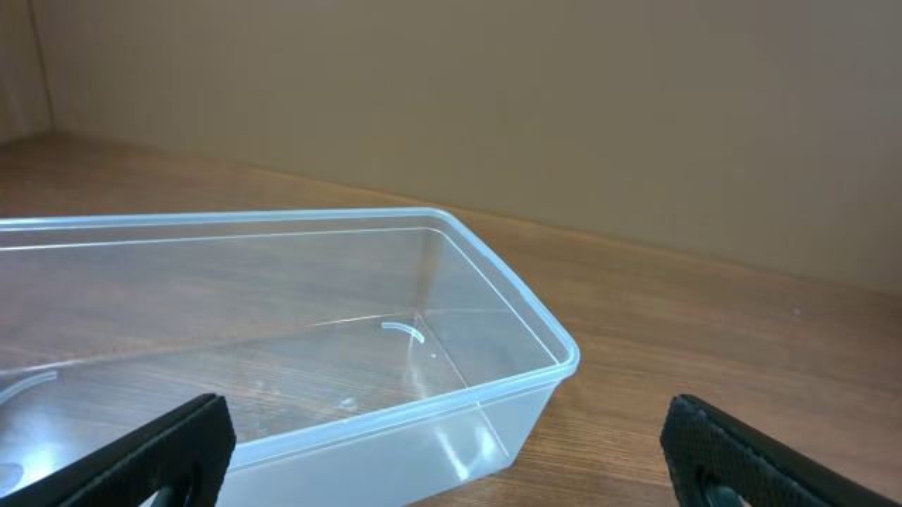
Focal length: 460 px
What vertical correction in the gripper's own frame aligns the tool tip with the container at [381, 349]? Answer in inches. The up/down move of the end effector in its own frame that lines it up with the container at [381, 349] is 6.0 inches down.
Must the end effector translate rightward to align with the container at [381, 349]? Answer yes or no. no
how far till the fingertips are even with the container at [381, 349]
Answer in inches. The axial distance from the jaws to the container at [381, 349] is 8.7 inches.
